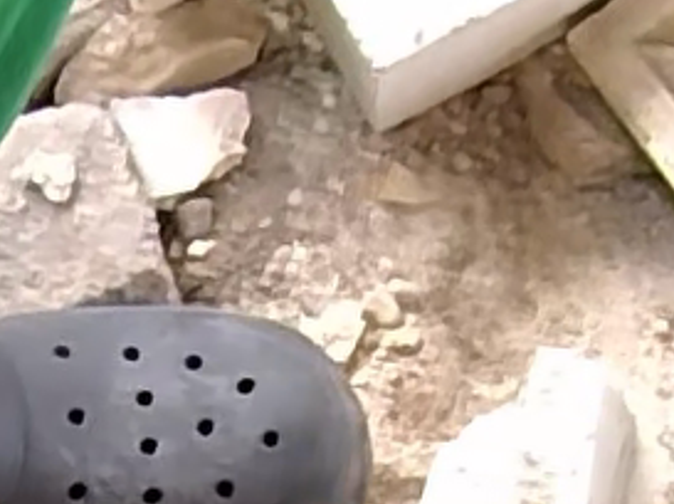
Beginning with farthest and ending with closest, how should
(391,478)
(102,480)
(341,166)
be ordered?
(341,166)
(391,478)
(102,480)

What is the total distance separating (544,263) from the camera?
2.143ft

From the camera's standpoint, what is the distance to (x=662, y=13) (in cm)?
65.1

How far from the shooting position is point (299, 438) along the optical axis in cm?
52.3

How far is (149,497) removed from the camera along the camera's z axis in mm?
516

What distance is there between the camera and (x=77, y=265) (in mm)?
590

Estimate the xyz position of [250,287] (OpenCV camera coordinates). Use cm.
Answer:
(-3.9, 1.6, 63.2)

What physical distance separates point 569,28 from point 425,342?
0.16 metres

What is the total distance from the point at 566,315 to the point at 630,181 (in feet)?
0.27

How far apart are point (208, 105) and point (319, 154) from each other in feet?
0.20

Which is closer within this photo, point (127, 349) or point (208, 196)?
point (127, 349)

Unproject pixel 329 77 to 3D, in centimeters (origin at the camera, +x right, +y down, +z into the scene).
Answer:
(-0.4, -8.3, 68.2)

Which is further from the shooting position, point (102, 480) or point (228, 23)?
point (228, 23)

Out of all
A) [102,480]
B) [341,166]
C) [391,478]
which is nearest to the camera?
[102,480]

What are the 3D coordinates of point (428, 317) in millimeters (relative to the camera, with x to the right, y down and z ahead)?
(41, 30, 637)

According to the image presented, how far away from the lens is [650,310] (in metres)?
0.64

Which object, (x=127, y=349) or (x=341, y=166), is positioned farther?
(x=341, y=166)

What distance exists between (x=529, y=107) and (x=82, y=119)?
224mm

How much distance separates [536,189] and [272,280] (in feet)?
0.46

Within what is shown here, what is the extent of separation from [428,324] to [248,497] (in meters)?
0.15

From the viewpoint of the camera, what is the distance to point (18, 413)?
0.52 metres

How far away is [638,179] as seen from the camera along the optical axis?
2.226 feet

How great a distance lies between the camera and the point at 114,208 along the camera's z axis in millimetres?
594
